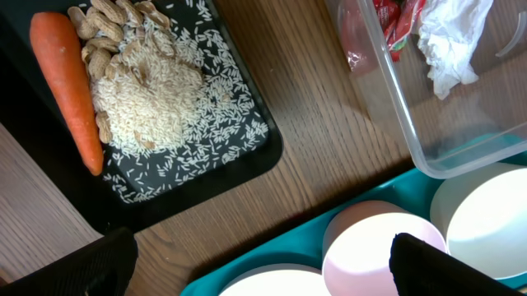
### How far from the camera would you say the black tray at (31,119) is?
A. 6.0 centimetres
B. 14.4 centimetres
C. 22.3 centimetres
D. 9.3 centimetres
C. 22.3 centimetres

### How big is the gap between the gripper tips and the carrot?
A. 21.4 centimetres
B. 10.6 centimetres
A. 21.4 centimetres

### side-to-side offset of the black tray from fingertips
A. 19.6 centimetres to the left
B. 19.6 centimetres to the right
A. 19.6 centimetres to the left

